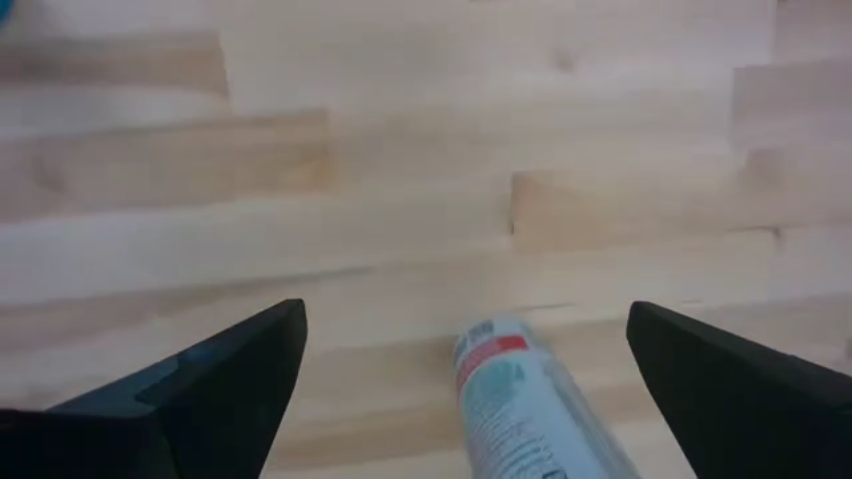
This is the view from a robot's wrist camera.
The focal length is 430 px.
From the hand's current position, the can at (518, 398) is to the right.
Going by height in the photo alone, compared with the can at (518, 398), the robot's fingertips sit higher.
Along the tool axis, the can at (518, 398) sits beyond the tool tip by 5 cm.
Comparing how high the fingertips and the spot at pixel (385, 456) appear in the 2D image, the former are higher.
